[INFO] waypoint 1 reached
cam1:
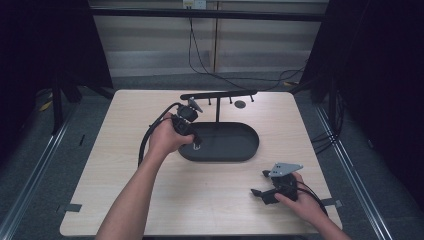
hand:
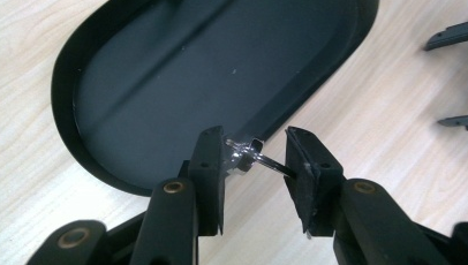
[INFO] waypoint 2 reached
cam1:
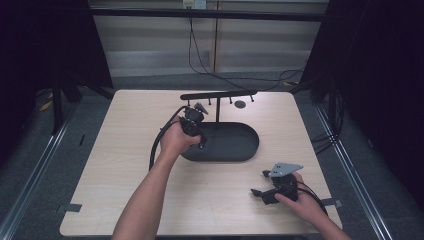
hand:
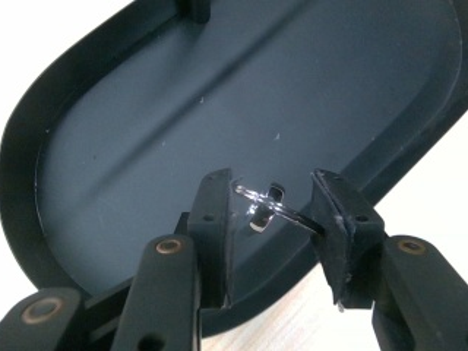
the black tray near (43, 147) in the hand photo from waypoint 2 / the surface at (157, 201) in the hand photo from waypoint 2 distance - 0.067 m.
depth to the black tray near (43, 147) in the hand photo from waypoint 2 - 0.171 m.
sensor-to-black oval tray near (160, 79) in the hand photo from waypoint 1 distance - 0.209 m.
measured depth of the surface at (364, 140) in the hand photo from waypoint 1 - 0.236 m.
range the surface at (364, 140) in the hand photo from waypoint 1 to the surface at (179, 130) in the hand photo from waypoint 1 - 0.171 m.
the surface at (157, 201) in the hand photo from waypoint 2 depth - 0.174 m.
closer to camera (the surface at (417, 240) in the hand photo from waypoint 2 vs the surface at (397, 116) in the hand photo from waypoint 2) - The surface at (417, 240) in the hand photo from waypoint 2.
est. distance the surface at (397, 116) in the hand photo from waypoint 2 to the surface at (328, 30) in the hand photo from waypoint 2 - 0.069 m.
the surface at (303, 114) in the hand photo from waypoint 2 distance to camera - 0.189 m.
